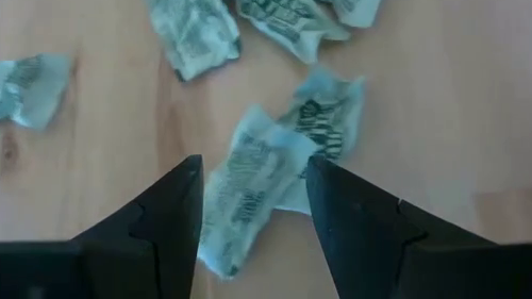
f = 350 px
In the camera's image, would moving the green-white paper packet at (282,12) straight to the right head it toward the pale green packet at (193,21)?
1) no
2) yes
1
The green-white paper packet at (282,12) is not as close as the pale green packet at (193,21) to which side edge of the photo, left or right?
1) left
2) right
1
